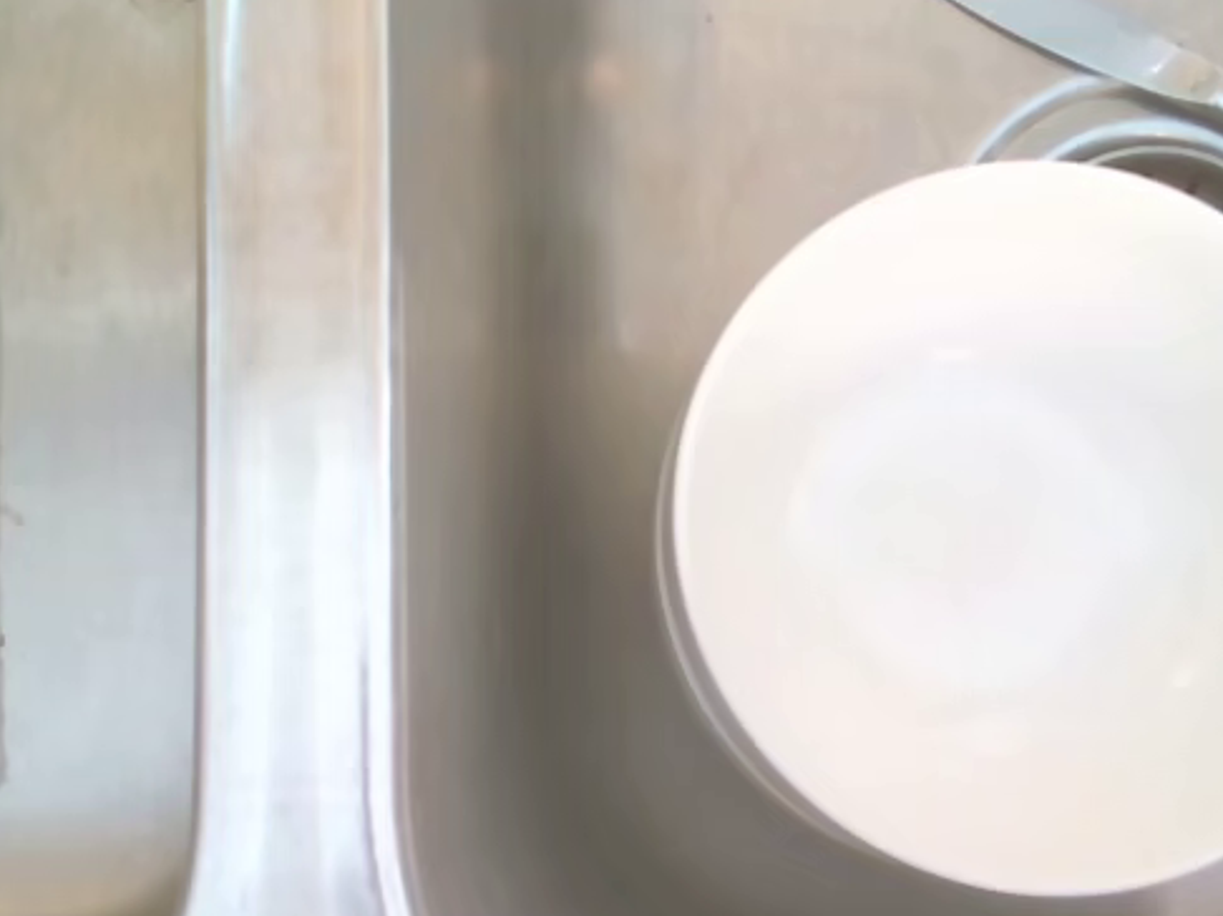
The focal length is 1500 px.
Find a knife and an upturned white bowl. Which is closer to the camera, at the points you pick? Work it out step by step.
Knife: at (1123, 54), depth ≈ 41.5 cm
Upturned white bowl: at (1027, 524), depth ≈ 34.4 cm
Compare the depths: 34.4 < 41.5
Closer: upturned white bowl
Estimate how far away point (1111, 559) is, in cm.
34.0
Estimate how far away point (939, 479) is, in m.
0.34
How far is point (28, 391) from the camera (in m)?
0.41
